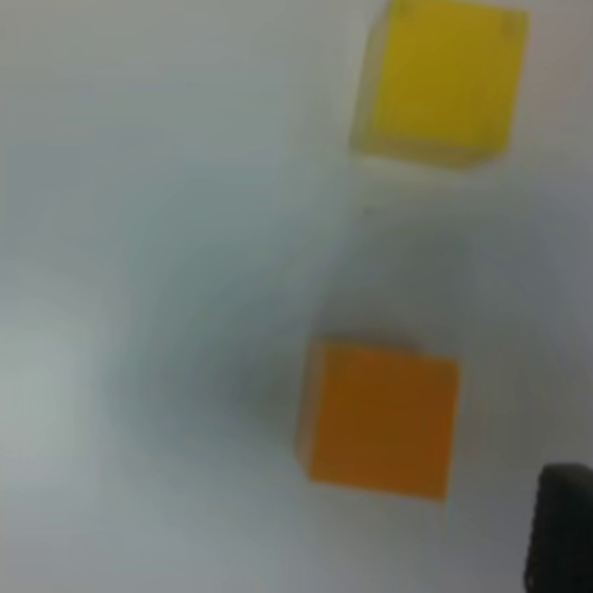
[INFO] the yellow cube at column 444, row 58 above/below tool axis (wrist cam) (centimetres; positive means down): -5
[INFO] end effector lateral offset to the orange block at column 378, row 406 (centimetres; use signs: + is right): +5
[INFO] the yellow cube at column 444, row 58 left or right of hand: right
[INFO] depth reading for the orange block at column 378, row 406 (centimetres): 25
[INFO] the yellow cube at column 444, row 58 offset from the fingertips along pointing direction (centimetres): 16
